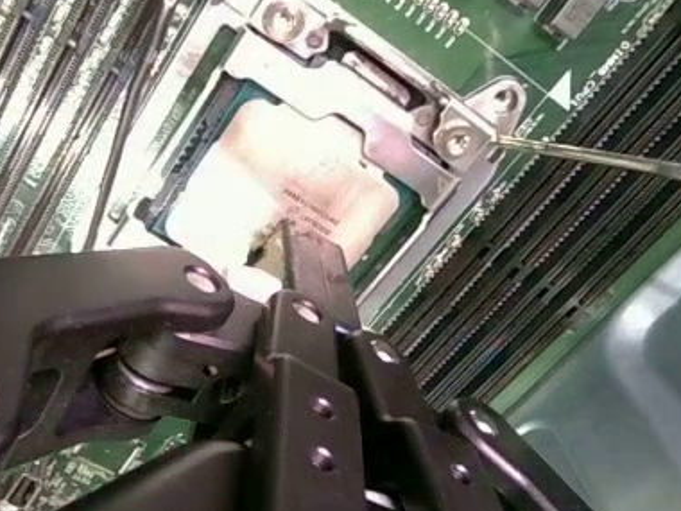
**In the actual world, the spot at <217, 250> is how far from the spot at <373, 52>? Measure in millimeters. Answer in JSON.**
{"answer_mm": 56}

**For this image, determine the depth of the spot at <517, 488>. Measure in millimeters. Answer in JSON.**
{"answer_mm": 115}

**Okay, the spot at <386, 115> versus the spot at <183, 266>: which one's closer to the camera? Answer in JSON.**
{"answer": "spot at <183, 266>"}

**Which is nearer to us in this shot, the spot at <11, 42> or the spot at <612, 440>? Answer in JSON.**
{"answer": "spot at <11, 42>"}

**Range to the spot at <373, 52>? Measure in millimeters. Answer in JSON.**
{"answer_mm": 156}

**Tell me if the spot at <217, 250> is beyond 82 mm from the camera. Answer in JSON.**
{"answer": true}

